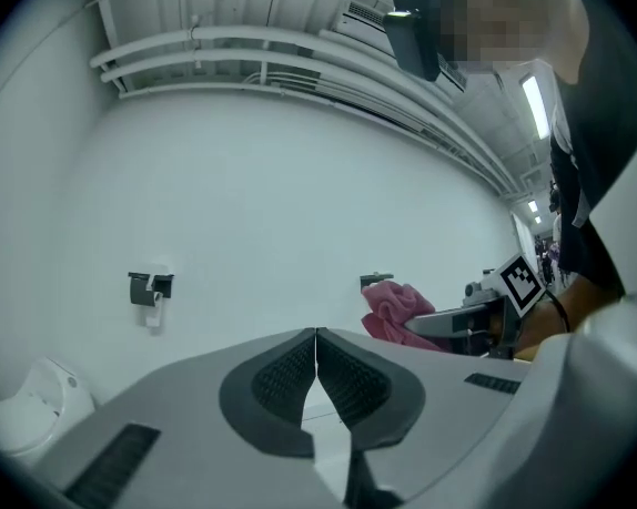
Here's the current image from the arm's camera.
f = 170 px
The 3D distance between the pink cloth at (395, 314) and pixel (350, 95) comes to 170 centimeters.
In camera coordinates, the pink cloth at (395, 314) has a depth of 18 centimeters.
Relative to the camera, pixel (397, 160) sits at a depth of 127 centimeters.
Measured from the camera, pixel (193, 202) is 70 centimeters away.
Taking depth into account, pixel (160, 287) and pixel (230, 280) are 33 centimeters apart.
Looking through the camera, pixel (160, 287) is about 57 centimeters away.
Of pixel (230, 280) and pixel (350, 95), nearest the camera position is pixel (230, 280).
The z-distance from the camera to pixel (179, 238) is 65 centimeters.
